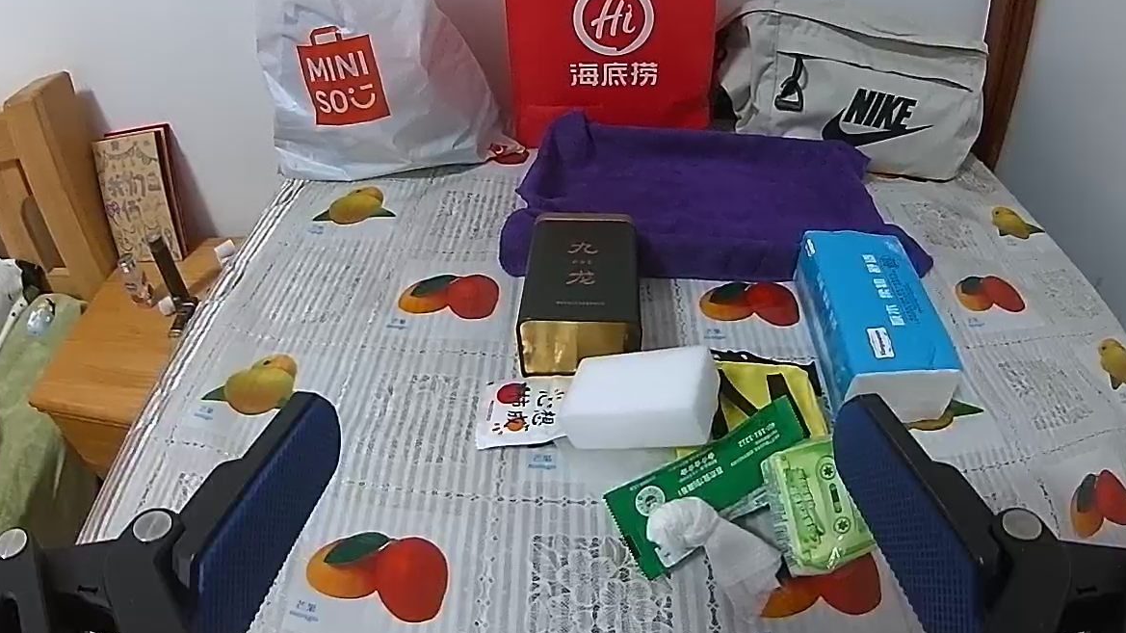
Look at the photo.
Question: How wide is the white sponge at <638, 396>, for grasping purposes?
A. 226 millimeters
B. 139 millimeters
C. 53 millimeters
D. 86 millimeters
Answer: C. 53 millimeters

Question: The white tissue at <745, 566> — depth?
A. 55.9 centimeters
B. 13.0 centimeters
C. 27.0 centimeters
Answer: C. 27.0 centimeters

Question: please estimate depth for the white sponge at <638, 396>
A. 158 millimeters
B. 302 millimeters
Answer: B. 302 millimeters

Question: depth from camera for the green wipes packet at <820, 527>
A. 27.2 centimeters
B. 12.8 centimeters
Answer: A. 27.2 centimeters

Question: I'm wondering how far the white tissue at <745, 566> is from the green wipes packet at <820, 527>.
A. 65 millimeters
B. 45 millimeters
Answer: B. 45 millimeters

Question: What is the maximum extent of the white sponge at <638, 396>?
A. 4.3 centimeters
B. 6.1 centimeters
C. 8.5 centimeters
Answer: C. 8.5 centimeters

